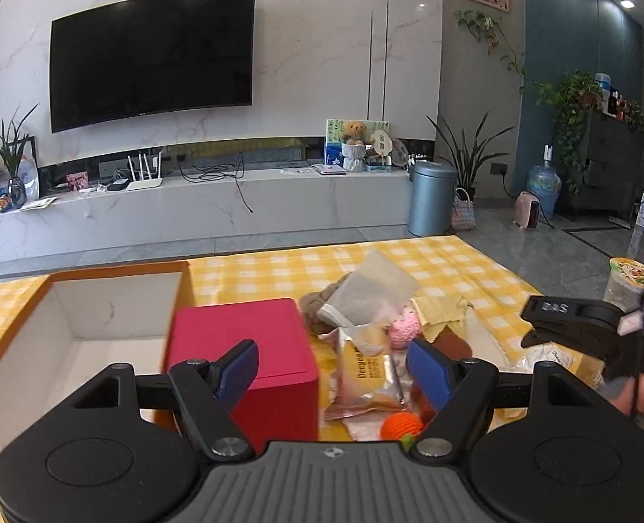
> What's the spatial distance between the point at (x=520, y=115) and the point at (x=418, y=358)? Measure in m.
The point at (x=418, y=358) lies at a distance from the point at (x=520, y=115) of about 2.754 meters.
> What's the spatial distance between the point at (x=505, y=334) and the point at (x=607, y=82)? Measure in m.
The point at (x=607, y=82) lies at a distance from the point at (x=505, y=334) of about 3.206 meters.
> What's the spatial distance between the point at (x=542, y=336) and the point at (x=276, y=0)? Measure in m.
The point at (x=276, y=0) lies at a distance from the point at (x=542, y=336) of about 2.048 meters.
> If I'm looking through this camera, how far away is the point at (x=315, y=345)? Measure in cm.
From the viewpoint of this photo, the point at (x=315, y=345) is 45.9 centimeters away.
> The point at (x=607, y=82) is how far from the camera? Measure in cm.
Looking through the camera, the point at (x=607, y=82) is about 201.2 centimeters away.
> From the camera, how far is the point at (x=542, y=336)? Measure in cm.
The point at (x=542, y=336) appears at a camera distance of 23.2 centimeters.
